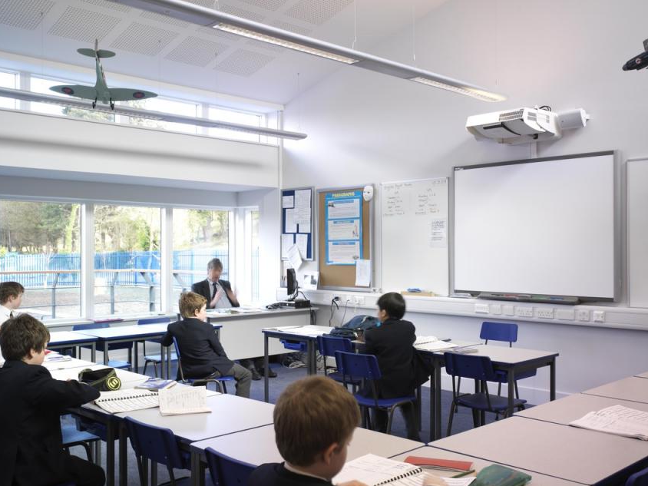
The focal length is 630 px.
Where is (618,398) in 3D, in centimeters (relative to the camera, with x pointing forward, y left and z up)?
(315, -146, -77)

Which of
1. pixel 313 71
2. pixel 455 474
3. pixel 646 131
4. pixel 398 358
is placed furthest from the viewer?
pixel 313 71

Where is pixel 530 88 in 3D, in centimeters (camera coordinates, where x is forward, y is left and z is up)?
(615, -198, 148)

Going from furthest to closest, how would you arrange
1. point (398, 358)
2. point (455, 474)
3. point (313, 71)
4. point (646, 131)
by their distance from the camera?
point (313, 71), point (646, 131), point (398, 358), point (455, 474)

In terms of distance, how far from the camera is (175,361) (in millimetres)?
6867

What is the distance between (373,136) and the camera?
7.51 metres

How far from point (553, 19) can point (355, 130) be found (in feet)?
8.43

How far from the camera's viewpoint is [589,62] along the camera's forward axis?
18.9ft

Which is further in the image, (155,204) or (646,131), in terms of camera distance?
(155,204)

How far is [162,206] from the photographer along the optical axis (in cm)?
844

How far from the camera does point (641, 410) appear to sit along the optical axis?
285 centimetres

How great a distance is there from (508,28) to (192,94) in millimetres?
3839

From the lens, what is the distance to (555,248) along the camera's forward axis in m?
5.87

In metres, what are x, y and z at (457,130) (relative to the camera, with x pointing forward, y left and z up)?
(6.69, -1.40, 1.18)

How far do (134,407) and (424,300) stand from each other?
4.46m

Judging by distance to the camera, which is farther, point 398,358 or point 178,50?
point 178,50

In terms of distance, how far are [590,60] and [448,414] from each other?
3407mm

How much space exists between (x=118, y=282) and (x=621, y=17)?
248 inches

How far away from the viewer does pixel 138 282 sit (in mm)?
8238

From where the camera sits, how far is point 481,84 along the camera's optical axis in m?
6.52

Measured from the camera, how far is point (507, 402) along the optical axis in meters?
4.29

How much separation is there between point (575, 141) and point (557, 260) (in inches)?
43.0

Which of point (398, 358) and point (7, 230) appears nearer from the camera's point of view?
point (398, 358)
